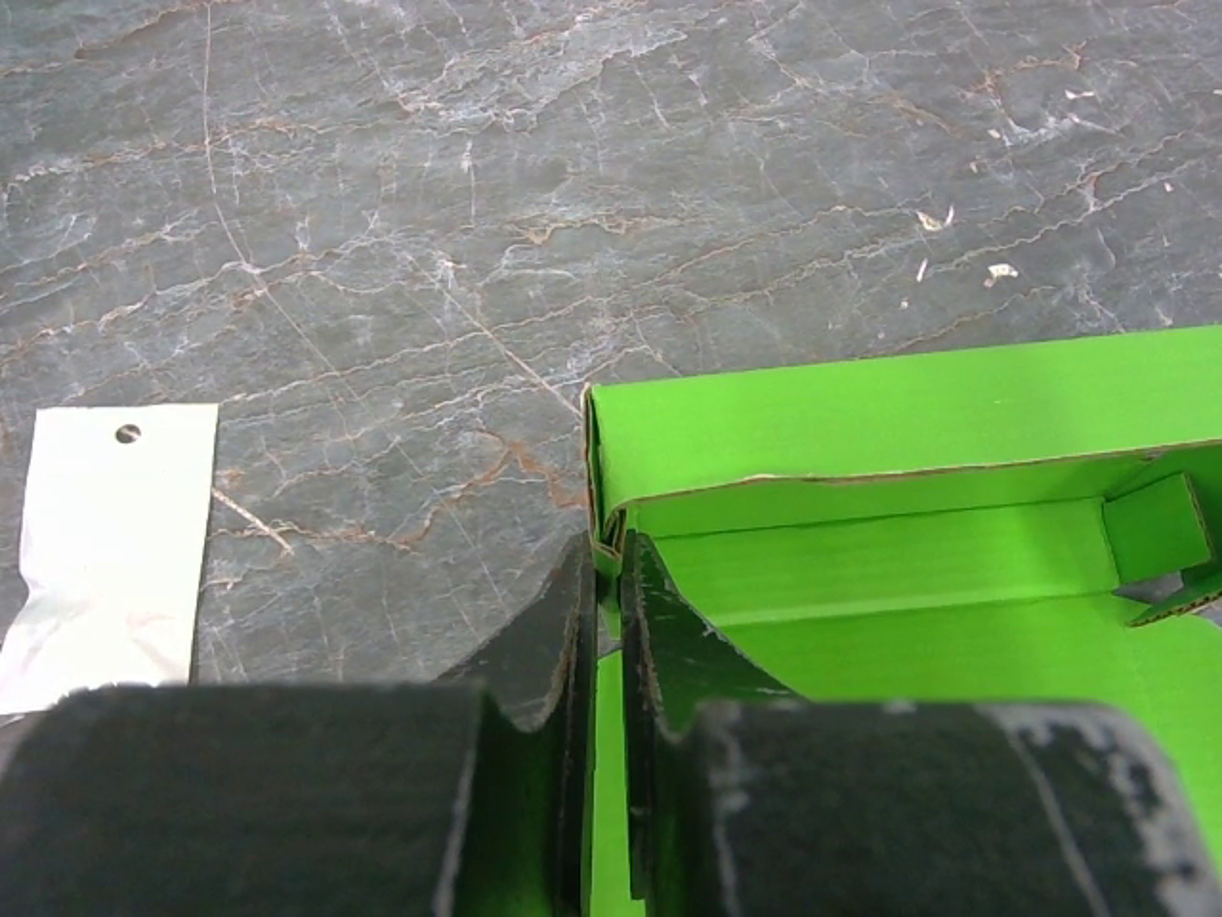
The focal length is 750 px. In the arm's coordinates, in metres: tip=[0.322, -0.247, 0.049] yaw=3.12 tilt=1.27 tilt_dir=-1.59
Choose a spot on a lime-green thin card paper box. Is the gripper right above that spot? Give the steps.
Lime-green thin card paper box: pixel (923, 526)
Spot straight below the gripper: (611, 558)
Offset right in the image ≈ 0.077 m
Offset up in the image ≈ 0.017 m
Image right, in the arm's axes = (cos(yaw), sin(yaw)) = (cos(3.12), sin(3.12)) = (-1.000, 0.022)
Image up, in the arm's axes = (-sin(yaw), cos(yaw)) = (-0.022, -1.000)
Move = offset right · image right + offset up · image up = 0.077 · (-1.000, 0.022) + 0.017 · (-0.022, -1.000) = (-0.077, -0.015) m
New position = tip + move = (0.322, -0.247) + (-0.077, -0.015) = (0.245, -0.262) m
Length of the move = √((-0.077)² + (-0.015)²) = 0.078 m
Lined up (within 0.02 m)? 0.078 ≥ 0.02, so no
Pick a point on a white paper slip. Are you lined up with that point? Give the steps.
White paper slip: pixel (121, 476)
Spot straight below the gripper: (611, 558)
Offset right in the image ≈ -0.130 m
Offset up in the image ≈ 0.032 m
Image right, in the arm's axes = (cos(yaw), sin(yaw)) = (cos(3.12), sin(3.12)) = (-1.000, 0.022)
Image up, in the arm's axes = (-sin(yaw), cos(yaw)) = (-0.022, -1.000)
Move = offset right · image right + offset up · image up = -0.130 · (-1.000, 0.022) + 0.032 · (-0.022, -1.000) = (0.129, -0.035) m
New position = tip + move = (0.322, -0.247) + (0.129, -0.035) = (0.451, -0.282) m
Length of the move = √(0.129² + (-0.035)²) = 0.134 m
Lined up (within 0.02 m)? 0.134 ≥ 0.02, so no
